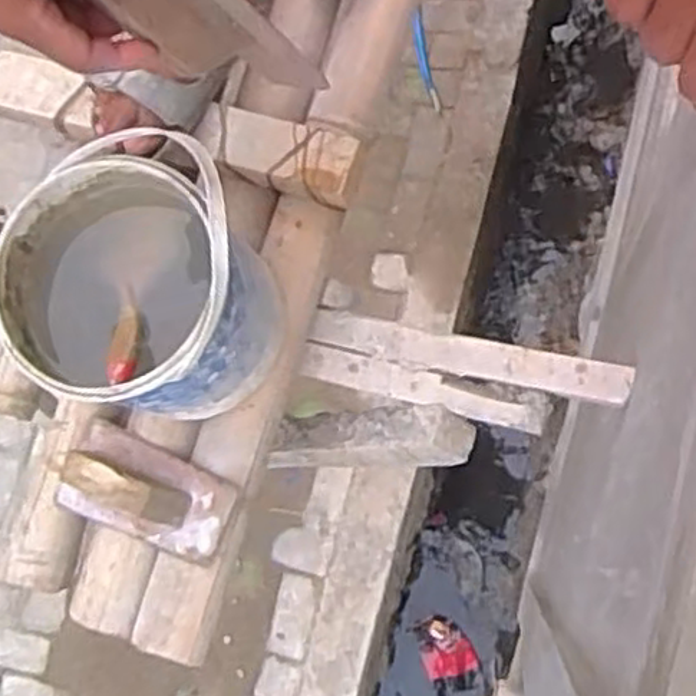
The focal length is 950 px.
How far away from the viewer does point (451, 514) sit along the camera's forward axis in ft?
7.917

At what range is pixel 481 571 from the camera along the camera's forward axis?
2.333 metres

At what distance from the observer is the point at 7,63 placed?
0.892 metres

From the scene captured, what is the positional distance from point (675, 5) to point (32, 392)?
71.3cm

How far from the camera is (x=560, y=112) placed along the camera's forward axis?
2.490 meters

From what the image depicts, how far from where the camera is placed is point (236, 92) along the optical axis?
90.1 cm

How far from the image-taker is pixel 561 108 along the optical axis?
8.164 feet

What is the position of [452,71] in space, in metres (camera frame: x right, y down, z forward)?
(0.256, -0.672, 2.278)

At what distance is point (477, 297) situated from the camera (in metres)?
2.432

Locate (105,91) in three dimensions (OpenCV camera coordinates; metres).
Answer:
(-0.211, -0.225, 0.839)

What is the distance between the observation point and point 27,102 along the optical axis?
88.3cm

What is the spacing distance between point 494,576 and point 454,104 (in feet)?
3.810

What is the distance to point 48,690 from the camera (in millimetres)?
2131

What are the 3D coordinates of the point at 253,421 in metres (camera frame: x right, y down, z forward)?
(-0.082, 0.064, 0.843)

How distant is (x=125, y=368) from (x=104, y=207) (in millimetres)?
155
